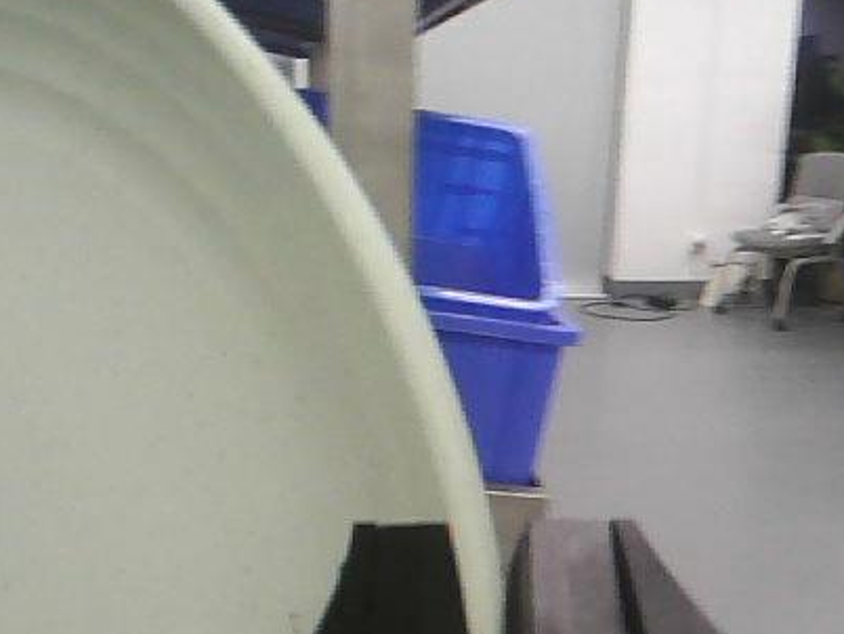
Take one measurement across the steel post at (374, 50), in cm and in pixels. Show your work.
Physical size ~ 6.4 cm
Opposite edges: (325, 50), (414, 51)
Apparent size = sqrt((414 - 325)**2 + (51 - 50)**2) = 89 px
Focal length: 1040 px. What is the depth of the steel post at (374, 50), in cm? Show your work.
Depth = focal length * physical size / apparent size = 1040 * 6.4 / 89 = 74.8 cm
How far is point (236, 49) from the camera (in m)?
0.12
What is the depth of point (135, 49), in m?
0.13
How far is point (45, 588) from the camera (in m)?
0.15
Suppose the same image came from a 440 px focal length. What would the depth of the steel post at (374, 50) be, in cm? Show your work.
Depth = focal length * physical size / apparent size = 440 * 6.4 / 89 = 31.6 cm
